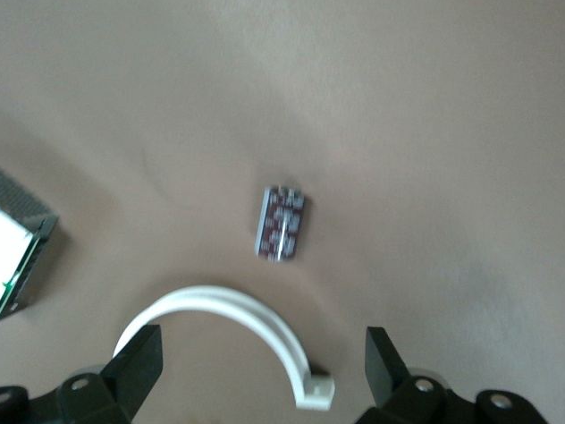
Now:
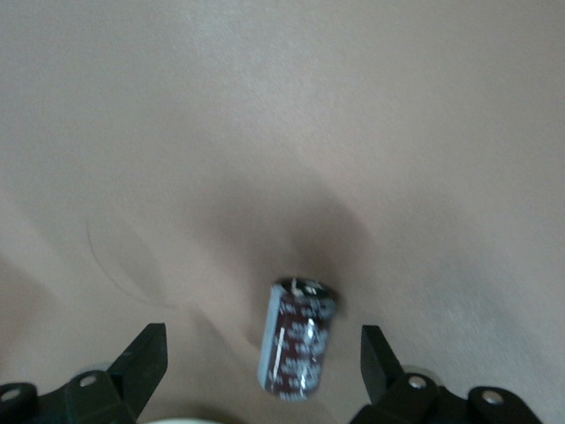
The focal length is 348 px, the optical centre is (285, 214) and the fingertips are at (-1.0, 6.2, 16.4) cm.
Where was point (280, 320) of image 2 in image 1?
[269, 208]
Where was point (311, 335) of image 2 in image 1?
[288, 217]
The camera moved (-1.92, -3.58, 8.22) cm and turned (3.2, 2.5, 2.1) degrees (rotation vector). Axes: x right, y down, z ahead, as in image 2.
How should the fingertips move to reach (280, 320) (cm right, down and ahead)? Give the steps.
Same point in image 1: (269, 208)
Lens distortion: small
Without the rotation = (269, 208) rotated by (-3.2, -2.5, -2.1) degrees = (254, 228)
Disparity in y = 228 - 320 = -92 px
Pixels from centre = 228 - 214 = 14 px
Depth = (focal length * move down - pixels from centre * move ahead) / disparity = (348 * (-3.58) - 14 * 8.22) / (-92) = (-1245.84 - 115.08) / (-92) = -1360.92 / (-92) = 14.8 cm
Right of the camera = (x - centre x) * depth / focal length = (280 - 285) * 14.8 / 348 = -0.2 cm
Down from the camera = (y - centre y) * depth / focal length = (320 - 214) * 14.8 / 348 = 4.5 cm
Offset = (right, down, depth) - fingertips = (-0.2, 4.5, 14.8) - (-1.0, 6.2, 16.4) = (0.8, -1.7, -1.6) cm
Between the fingers? no
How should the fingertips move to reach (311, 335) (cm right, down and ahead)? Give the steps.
Same point in image 1: (288, 217)
Lens distortion: small
Without the rotation = (288, 217) rotated by (-3.2, -2.5, -2.1) degrees = (273, 237)
Disparity in y = 237 - 335 = -98 px
Pixels from centre = 237 - 214 = 23 px
Depth = (focal length * move down - pixels from centre * move ahead) / disparity = (348 * (-3.58) - 23 * 8.22) / (-98) = (-1245.84 - 189.06) / (-98) = -1434.9 / (-98) = 14.6 cm
Right of the camera = (x - centre x) * depth / focal length = (311 - 285) * 14.6 / 348 = 1.1 cm
Down from the camera = (y - centre y) * depth / focal length = (335 - 214) * 14.6 / 348 = 5.1 cm
Offset = (right, down, depth) - fingertips = (1.1, 5.1, 14.6) - (-1.0, 6.2, 16.4) = (2.1, -1.1, -1.8) cm
Between the fingers? maybe
